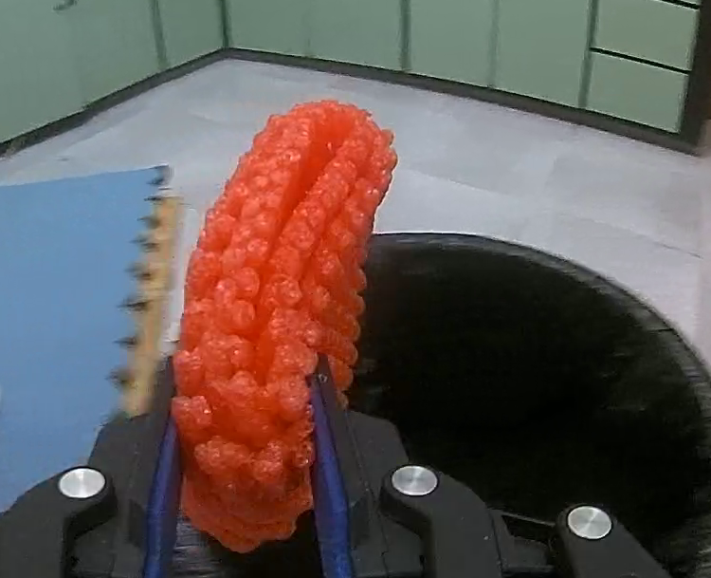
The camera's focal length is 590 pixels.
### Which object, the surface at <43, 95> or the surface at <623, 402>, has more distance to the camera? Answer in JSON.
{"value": "surface at <43, 95>"}

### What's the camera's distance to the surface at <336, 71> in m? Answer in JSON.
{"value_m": 2.39}

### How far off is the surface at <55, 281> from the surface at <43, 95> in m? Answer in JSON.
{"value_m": 1.78}

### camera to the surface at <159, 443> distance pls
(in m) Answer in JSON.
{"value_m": 0.09}

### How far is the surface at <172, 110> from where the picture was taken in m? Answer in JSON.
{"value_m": 2.07}

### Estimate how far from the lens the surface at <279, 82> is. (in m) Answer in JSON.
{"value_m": 2.29}

